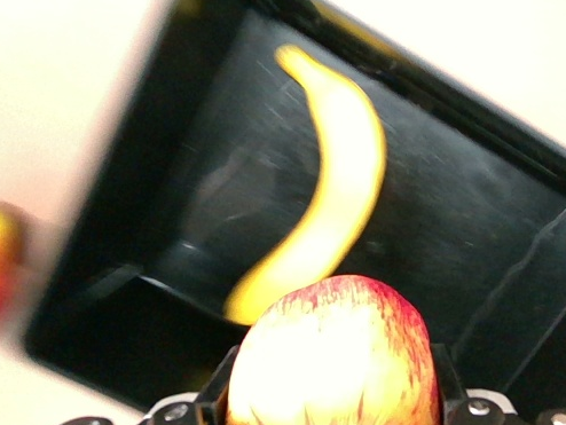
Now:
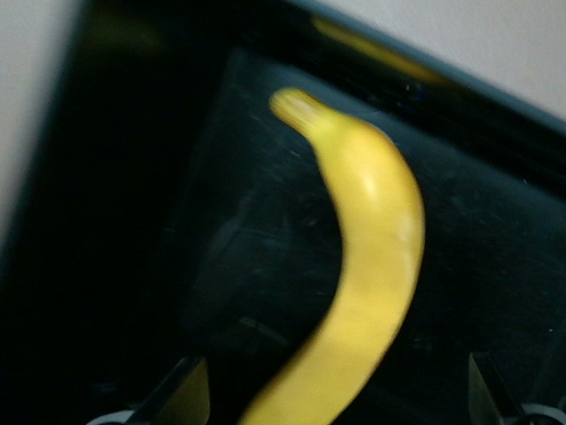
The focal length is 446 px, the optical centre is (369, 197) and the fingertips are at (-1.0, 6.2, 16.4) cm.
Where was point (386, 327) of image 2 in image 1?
[352, 223]
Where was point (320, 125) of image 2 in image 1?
[313, 76]
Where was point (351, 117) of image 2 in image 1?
[337, 74]
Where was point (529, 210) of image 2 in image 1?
[461, 154]
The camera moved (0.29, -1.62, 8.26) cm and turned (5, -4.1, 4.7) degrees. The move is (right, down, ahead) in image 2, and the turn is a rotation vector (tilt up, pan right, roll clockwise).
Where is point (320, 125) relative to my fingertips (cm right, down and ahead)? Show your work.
Same point in image 1: (313, 76)
Lens distortion: small
Corrected for the turn = (313, 76) rotated by (-5, 4.1, -4.7) degrees = (338, 121)
Disparity in x = 338 - 320 = 18 px
Pixels from centre = 338 - 369 = -31 px
Depth = (focal length · move right - pixels from centre · move ahead) / disparity = (446 · 0.29 - (-31) · 8.26) / 18 = (129.34 - (-256.06)) / 18 = 385.4 / 18 = 21.4 cm
Right of the camera = (x - centre x) · depth / focal length = (320 - 369) · 21.4 / 446 = -2.4 cm
Down from the camera = (y - centre y) · depth / focal length = (125 - 197) · 21.4 / 446 = -3.5 cm
Offset = (right, down, depth) - fingertips = (-2.4, -3.5, 21.4) - (-1.0, 6.2, 16.4) = (-1.4, -9.7, 5.0) cm
If I closed now, would that point be between the fingertips? no
